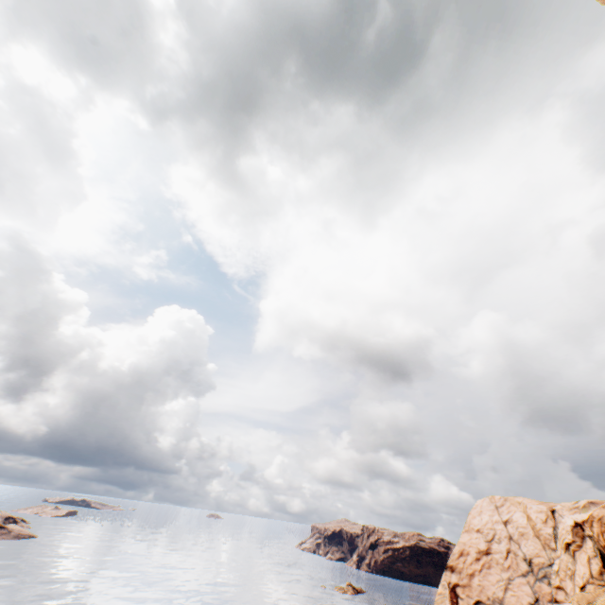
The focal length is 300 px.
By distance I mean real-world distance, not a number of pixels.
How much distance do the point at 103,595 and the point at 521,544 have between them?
299ft

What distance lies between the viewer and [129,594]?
62.4m

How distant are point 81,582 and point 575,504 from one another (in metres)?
108

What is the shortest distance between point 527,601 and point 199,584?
73.8 metres

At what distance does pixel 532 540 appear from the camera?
227 feet

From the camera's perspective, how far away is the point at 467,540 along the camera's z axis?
79.4m

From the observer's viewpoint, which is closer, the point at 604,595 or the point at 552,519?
the point at 604,595

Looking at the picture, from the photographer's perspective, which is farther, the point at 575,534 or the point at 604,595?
the point at 575,534

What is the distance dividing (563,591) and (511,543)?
22162 millimetres

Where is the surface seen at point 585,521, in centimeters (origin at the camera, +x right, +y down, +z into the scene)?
(4849, 3748, 5181)

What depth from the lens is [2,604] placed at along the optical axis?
164ft

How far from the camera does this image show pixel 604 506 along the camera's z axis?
50.0 m

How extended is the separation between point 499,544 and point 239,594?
211 feet

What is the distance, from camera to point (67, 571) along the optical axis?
71250 millimetres

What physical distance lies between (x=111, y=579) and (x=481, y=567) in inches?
3457

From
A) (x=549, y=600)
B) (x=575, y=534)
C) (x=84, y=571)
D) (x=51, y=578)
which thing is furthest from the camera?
(x=84, y=571)

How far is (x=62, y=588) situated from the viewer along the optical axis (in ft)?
198

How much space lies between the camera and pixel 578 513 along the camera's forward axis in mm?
63562

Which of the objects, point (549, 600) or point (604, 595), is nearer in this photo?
point (604, 595)

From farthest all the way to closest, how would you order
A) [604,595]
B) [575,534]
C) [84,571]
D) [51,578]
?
[84,571]
[51,578]
[575,534]
[604,595]

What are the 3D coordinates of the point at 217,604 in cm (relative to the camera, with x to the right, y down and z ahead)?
(-1773, 6331, 6341)

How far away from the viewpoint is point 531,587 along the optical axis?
2532 inches

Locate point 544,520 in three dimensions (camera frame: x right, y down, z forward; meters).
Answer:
(55.01, 49.43, 68.62)
